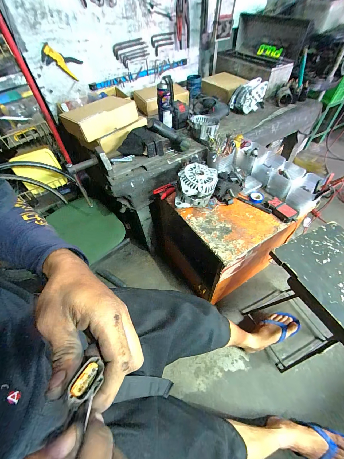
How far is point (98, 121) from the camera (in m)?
0.816
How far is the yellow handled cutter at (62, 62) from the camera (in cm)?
94.3
